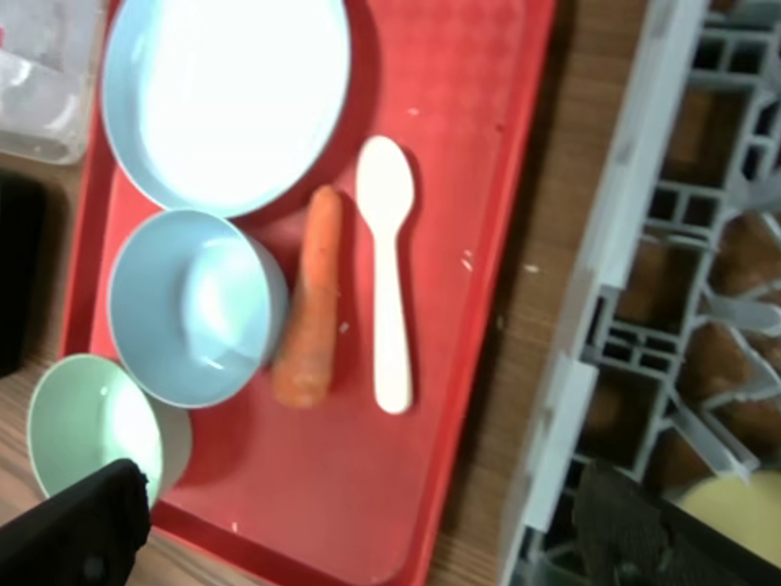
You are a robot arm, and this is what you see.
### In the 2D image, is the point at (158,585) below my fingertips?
Yep.

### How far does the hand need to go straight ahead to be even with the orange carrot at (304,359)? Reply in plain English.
Projected onto the approach axis, the distance from the fingertips to the orange carrot at (304,359) comes to 19.0 centimetres.

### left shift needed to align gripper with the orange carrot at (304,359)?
Yep.

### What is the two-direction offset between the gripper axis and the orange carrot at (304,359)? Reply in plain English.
In the gripper's frame, pointing the fingers straight at the orange carrot at (304,359) calls for a shift of 3.3 centimetres to the left and 9.1 centimetres down.

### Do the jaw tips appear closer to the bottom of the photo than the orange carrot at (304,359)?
Yep.

